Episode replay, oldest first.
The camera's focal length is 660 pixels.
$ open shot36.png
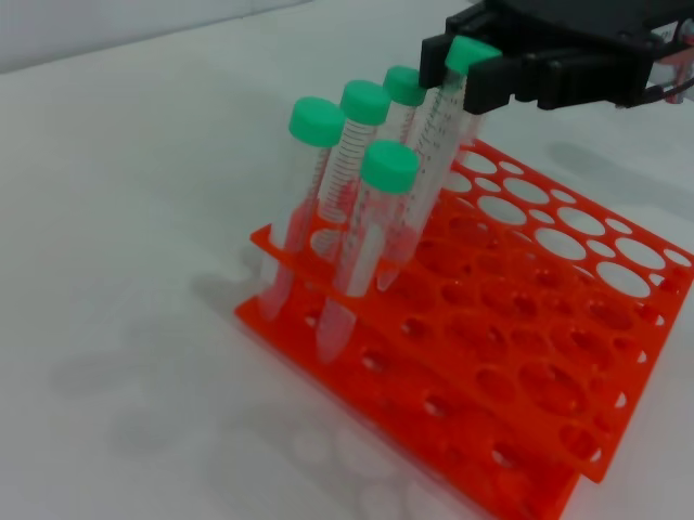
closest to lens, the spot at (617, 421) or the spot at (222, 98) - the spot at (617, 421)
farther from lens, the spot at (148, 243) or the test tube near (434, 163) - the spot at (148, 243)
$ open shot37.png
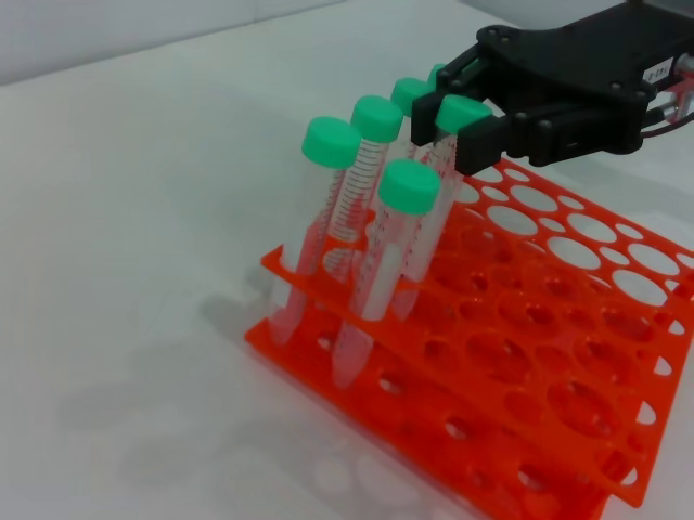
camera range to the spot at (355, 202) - 287mm
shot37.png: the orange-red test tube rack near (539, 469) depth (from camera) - 283mm
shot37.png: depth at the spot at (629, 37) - 267mm
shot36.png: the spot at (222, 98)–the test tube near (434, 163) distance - 242mm
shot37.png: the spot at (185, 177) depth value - 405mm
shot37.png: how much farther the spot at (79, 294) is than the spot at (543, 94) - 49mm
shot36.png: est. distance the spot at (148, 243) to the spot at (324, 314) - 113mm
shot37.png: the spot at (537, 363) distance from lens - 271mm
